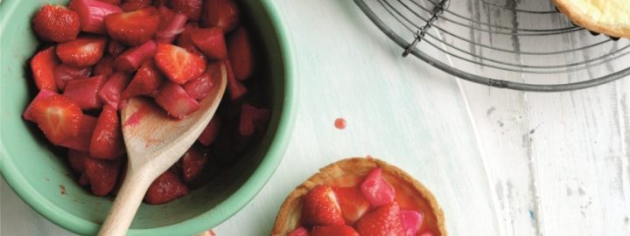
Could a parallel gripper set to 40 mm close around the strawberry at (133, 25)? (Y/N)

Y

What is the longest dimension of the strawberry at (133, 25)? Answer in mm. Tell me briefly.

Somewhere around 33 mm.

Tell me how far into the scene the strawberry at (133, 25) sits, measured from the camera. Answer in mm. Tell me briefly.

I'd estimate 704 mm.

